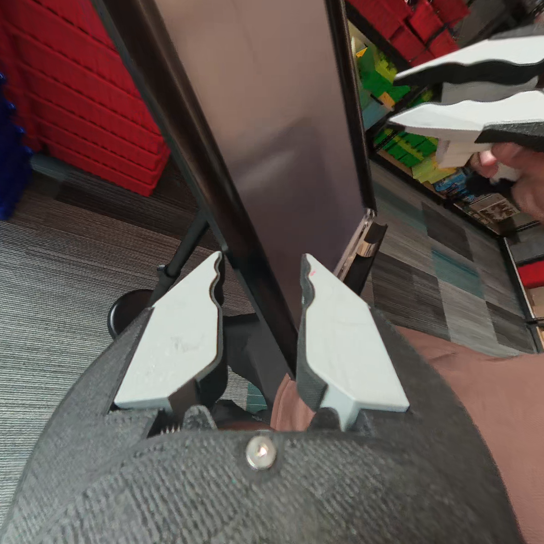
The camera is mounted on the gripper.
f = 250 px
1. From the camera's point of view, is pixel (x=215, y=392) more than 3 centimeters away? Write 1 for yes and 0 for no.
1
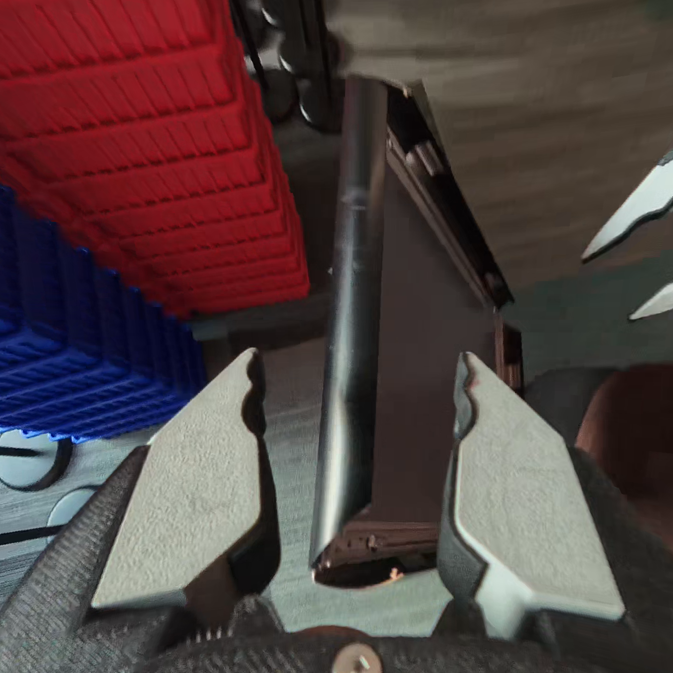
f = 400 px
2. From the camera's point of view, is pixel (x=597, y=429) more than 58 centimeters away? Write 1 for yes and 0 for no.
0
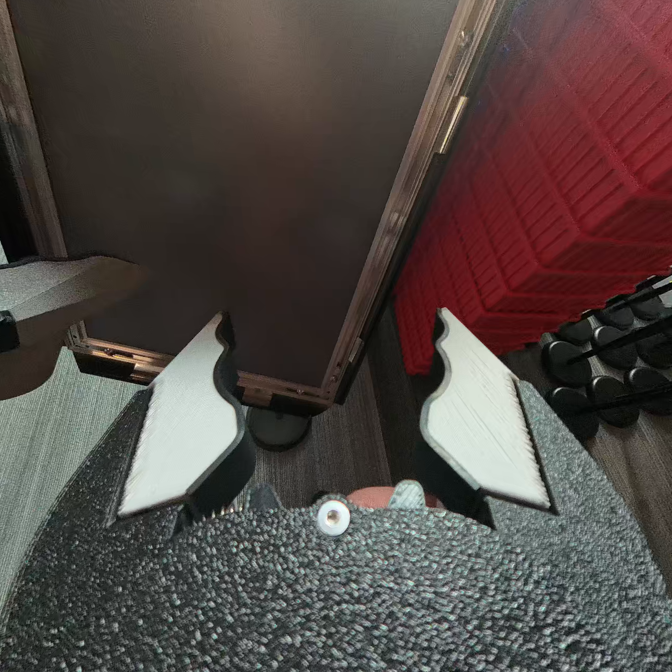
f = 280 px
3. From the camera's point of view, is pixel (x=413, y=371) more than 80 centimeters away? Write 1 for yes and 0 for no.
1
